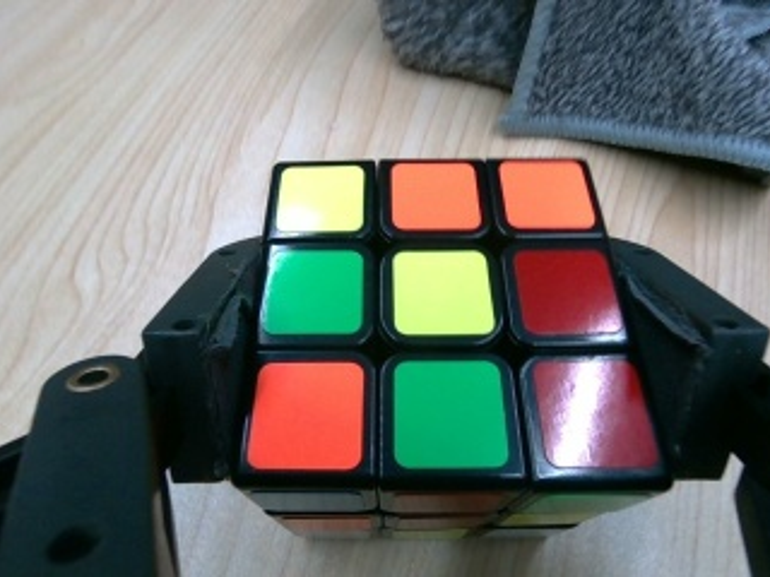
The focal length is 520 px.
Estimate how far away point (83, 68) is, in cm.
20.3
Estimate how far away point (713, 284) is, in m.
0.141
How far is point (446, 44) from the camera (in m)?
0.182
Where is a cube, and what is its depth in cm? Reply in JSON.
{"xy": [441, 294], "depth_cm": 8.7}
